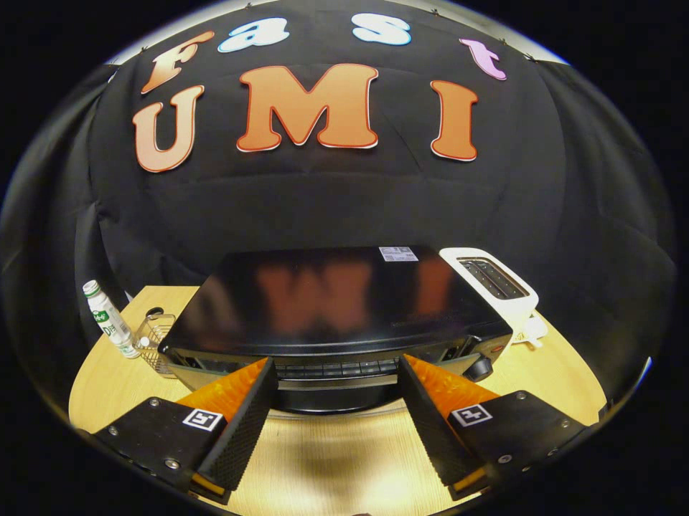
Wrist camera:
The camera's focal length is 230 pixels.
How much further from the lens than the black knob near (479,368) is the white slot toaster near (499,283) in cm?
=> ~13.9 cm
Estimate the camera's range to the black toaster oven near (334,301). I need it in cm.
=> ~21.8 cm
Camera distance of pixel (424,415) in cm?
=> ~8.0 cm
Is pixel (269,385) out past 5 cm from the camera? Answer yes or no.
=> Yes
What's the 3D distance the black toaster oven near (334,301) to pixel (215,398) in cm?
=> ~15.0 cm
